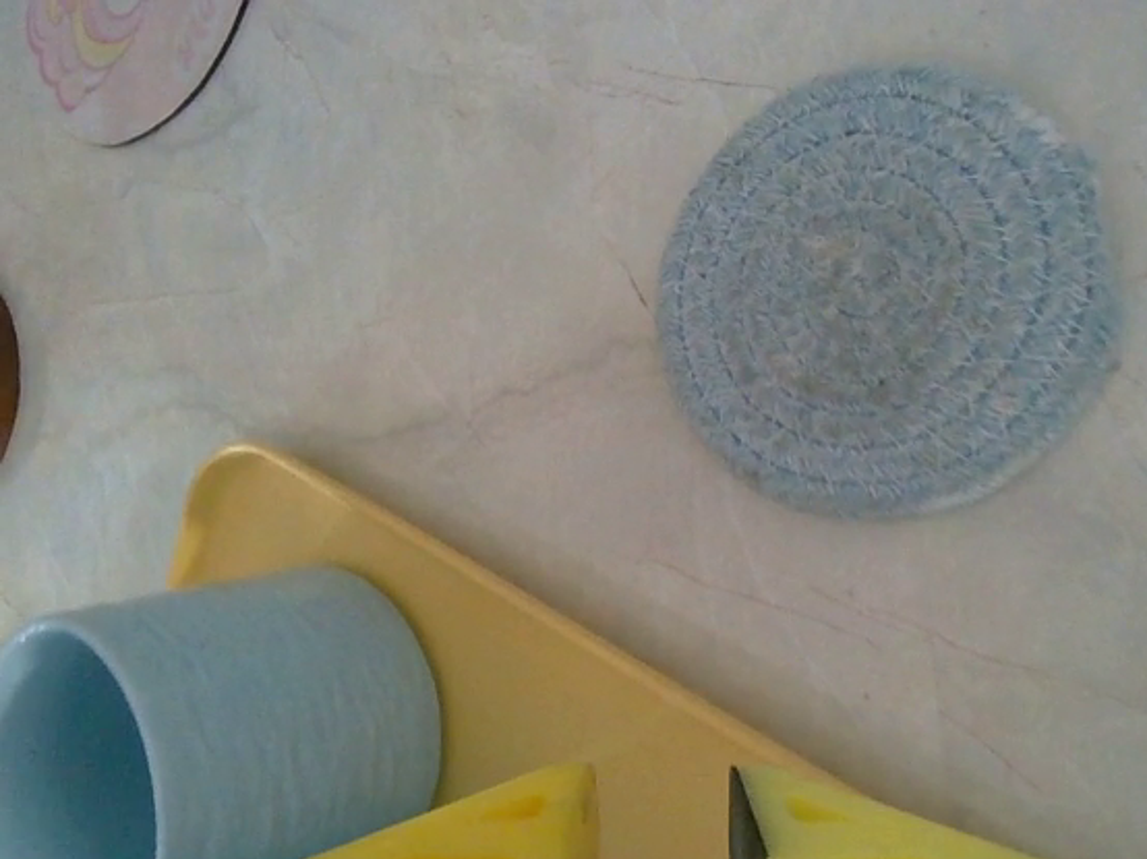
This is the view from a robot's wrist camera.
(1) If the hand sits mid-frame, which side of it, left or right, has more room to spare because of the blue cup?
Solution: right
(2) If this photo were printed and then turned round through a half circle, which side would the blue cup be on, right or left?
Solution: right
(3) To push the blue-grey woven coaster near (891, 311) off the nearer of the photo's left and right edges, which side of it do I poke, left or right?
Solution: left
